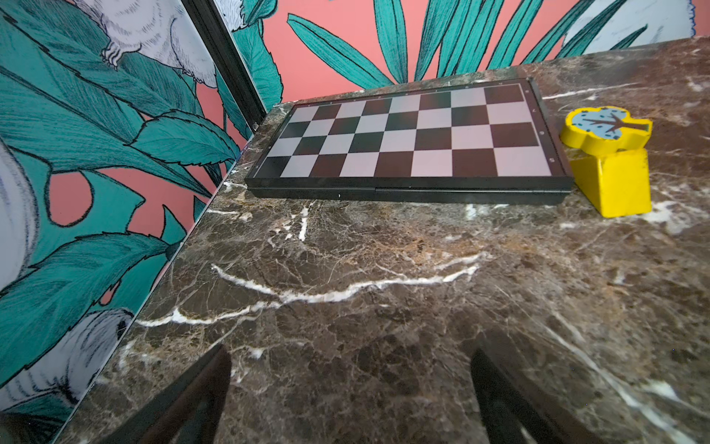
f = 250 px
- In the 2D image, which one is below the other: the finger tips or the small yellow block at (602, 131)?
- The finger tips
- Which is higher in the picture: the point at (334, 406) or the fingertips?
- The fingertips
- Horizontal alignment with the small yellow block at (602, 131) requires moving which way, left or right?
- Right
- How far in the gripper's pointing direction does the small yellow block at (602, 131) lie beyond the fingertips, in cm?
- ~15.1 cm
